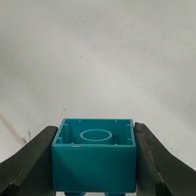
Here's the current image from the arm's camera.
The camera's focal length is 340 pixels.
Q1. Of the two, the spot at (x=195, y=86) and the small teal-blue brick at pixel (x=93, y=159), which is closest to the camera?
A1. the small teal-blue brick at pixel (x=93, y=159)

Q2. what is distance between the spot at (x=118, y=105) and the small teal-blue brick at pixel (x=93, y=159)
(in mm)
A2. 148mm

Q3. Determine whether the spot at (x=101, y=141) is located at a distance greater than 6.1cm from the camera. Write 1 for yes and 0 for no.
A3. 1

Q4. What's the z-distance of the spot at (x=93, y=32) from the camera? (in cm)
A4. 28.5cm

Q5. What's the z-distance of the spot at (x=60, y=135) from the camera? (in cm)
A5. 13.8cm

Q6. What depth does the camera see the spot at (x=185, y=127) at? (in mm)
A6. 241mm

